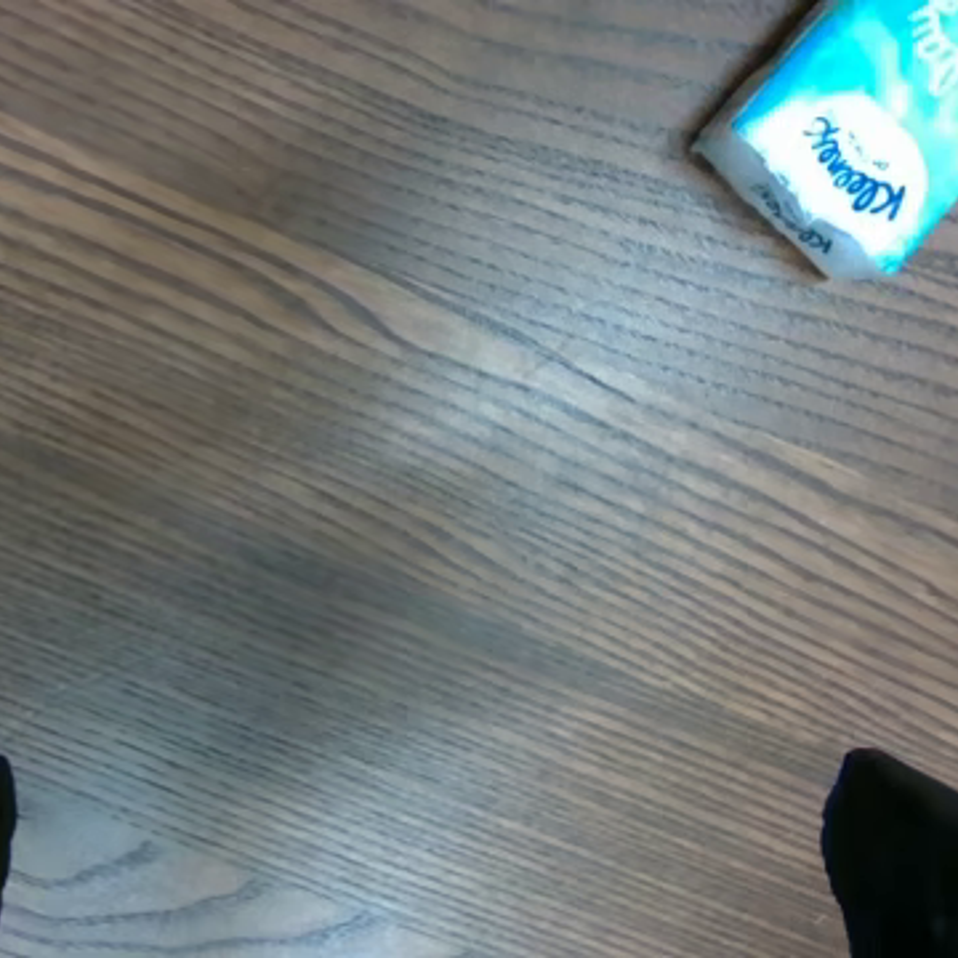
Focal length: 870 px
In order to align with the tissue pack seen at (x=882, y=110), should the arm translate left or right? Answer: right
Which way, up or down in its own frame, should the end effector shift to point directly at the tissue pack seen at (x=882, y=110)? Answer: up
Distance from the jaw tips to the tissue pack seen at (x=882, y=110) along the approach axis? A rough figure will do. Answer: ~0.13 m
